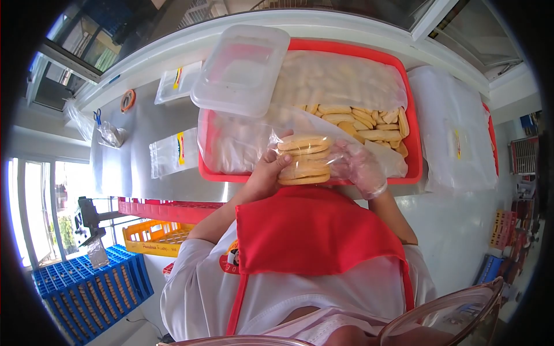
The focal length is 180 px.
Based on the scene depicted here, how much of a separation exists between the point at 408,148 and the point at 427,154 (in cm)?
9.4

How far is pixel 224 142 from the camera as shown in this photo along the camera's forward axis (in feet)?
1.400

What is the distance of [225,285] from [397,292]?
0.214 metres

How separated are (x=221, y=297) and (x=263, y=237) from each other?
0.097 m

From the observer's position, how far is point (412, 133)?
1.334ft

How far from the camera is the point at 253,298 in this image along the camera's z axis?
0.521 ft

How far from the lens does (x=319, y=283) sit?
17.3 cm

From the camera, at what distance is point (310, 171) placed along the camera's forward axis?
0.321m

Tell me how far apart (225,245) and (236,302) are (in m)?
0.097

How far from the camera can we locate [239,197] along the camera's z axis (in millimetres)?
338

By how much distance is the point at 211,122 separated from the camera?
417 mm

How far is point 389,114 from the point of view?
16.89 inches

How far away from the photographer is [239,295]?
0.525ft

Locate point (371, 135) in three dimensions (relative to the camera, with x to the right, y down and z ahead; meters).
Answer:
(0.244, -0.107, 0.426)

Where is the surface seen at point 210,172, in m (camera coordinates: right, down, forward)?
(-0.176, -0.005, 0.420)

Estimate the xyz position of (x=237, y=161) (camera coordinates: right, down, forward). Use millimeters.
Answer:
(-104, -31, 422)
